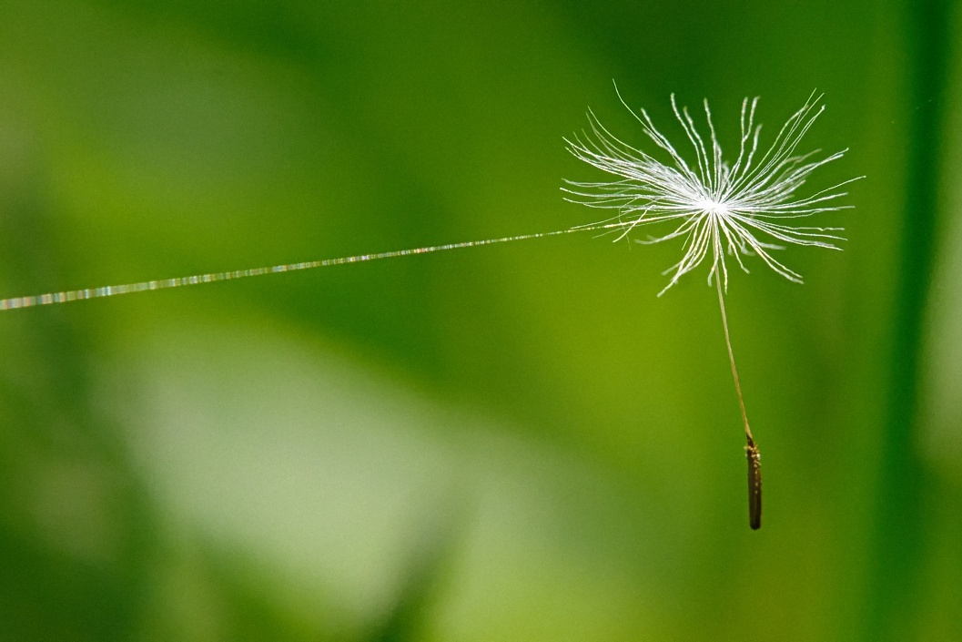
Prompt: Now find how far the point at (336,523) is from the dandelion seed seen at (714,206). (in m)
Response: About 0.02 metres.

Prompt: Tell me the distance between the camera and the dandelion seed seen at (714,206). (in m)
Response: About 0.03 metres.

Prompt: How far is it from the point at (873,423) over to the point at (11,326) (m)?
Response: About 0.03 metres.

Prompt: In this picture, how far from the camera is the point at (414,274) (m)?
Response: About 0.03 metres.

